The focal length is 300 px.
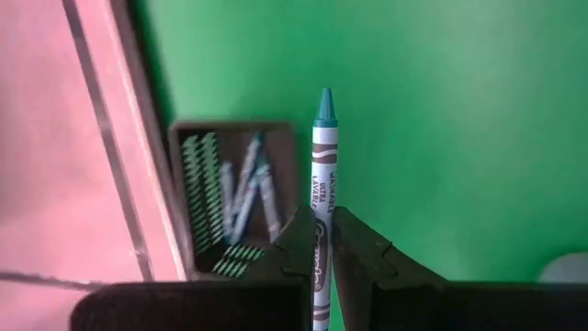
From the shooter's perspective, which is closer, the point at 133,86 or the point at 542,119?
the point at 542,119

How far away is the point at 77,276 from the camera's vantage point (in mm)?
460

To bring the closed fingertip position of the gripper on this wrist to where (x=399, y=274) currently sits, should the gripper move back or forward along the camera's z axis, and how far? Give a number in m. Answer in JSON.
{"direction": "back", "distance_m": 0.049}

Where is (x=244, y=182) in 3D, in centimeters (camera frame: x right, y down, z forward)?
(-5.2, 1.4, 29.7)

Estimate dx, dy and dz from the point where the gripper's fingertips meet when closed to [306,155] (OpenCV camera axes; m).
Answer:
(-0.001, -0.031, 0.173)

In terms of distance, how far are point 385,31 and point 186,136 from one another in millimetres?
190

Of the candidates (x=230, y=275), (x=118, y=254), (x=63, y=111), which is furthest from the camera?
(x=118, y=254)

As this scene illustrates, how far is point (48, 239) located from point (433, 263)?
0.544 m

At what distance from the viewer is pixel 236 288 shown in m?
0.035

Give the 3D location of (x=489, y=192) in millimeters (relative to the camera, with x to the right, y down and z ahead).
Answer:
(158, 20, 242)

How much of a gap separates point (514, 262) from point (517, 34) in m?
0.182

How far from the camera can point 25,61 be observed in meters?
0.365

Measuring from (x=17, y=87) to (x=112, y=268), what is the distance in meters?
0.270

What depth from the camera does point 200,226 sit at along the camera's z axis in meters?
0.297

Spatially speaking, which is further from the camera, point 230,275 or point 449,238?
point 230,275

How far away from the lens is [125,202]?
14.86 inches

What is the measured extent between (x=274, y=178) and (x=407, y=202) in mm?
127

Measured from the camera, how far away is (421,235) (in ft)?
0.882

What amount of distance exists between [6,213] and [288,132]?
51.7 centimetres

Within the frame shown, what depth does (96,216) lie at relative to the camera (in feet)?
1.326

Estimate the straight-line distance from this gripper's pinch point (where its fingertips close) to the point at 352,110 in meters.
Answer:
0.169

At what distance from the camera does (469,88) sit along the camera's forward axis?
22.7cm

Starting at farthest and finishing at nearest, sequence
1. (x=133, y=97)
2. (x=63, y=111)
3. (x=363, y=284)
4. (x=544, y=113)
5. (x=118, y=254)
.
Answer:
(x=118, y=254), (x=63, y=111), (x=133, y=97), (x=544, y=113), (x=363, y=284)

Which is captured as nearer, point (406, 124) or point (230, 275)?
point (406, 124)

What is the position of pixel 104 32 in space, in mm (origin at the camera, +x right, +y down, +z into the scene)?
(-205, -144, 313)

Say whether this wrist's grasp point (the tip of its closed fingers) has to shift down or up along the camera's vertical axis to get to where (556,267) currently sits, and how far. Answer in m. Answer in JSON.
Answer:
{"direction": "down", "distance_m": 0.056}

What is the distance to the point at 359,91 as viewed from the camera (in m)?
0.253
